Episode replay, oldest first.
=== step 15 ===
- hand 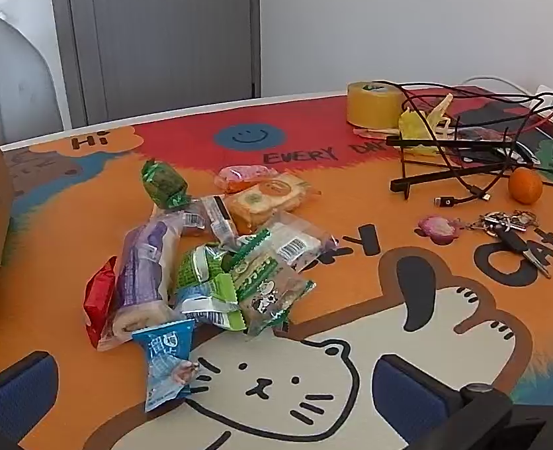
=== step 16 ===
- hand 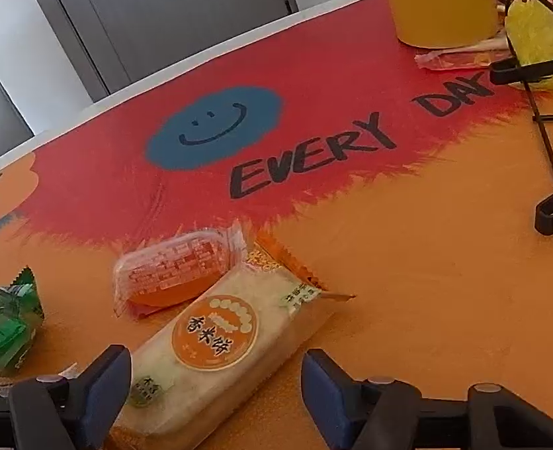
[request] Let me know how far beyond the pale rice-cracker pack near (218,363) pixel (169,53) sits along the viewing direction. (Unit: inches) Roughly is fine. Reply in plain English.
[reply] by 63 inches
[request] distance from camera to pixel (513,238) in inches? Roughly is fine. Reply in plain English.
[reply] Maybe 7 inches.
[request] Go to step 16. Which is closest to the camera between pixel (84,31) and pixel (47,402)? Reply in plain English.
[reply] Pixel (47,402) is in front.
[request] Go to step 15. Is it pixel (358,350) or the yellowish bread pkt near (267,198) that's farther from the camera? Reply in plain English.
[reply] The yellowish bread pkt near (267,198) is the farther one.
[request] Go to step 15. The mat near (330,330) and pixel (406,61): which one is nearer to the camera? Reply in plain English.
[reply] Closer: the mat near (330,330)
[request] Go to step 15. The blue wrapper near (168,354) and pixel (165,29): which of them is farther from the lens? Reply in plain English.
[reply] Pixel (165,29) is further.
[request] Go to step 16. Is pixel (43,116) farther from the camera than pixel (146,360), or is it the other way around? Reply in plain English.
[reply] Pixel (43,116) is the more distant one.
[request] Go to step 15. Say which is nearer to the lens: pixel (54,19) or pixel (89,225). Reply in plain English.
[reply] Pixel (89,225) is closer.
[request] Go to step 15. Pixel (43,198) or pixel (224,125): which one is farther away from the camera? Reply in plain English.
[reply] Pixel (224,125), it's more distant.
